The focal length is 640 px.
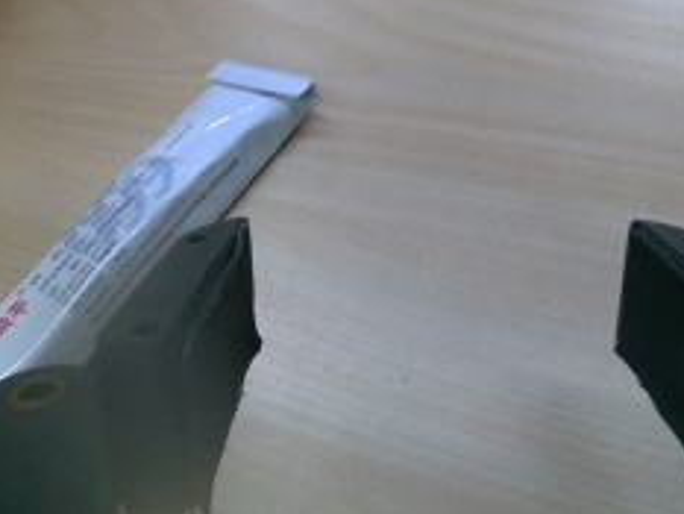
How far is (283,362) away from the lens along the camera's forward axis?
0.491ft

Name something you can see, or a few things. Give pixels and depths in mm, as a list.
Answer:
- tube (124, 248): 151 mm

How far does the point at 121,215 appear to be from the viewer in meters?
0.15

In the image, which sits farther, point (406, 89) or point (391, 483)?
point (406, 89)

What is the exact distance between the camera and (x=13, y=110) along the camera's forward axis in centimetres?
19.7

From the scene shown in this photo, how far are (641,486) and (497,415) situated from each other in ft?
0.10

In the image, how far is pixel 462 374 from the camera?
0.467ft

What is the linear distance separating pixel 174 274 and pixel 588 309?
9.9cm

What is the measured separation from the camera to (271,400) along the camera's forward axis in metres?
0.15

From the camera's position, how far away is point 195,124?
0.17 metres

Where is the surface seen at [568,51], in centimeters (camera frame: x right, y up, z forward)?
(6.5, 5.9, 17.7)

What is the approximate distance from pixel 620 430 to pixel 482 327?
36mm

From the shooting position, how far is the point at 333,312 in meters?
0.15

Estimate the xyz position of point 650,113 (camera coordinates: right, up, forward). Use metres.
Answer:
(0.083, 0.039, 0.164)

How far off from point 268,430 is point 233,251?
63 millimetres

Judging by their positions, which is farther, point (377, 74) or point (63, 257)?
point (377, 74)

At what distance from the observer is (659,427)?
0.13 m

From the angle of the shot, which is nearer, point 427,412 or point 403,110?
point 427,412
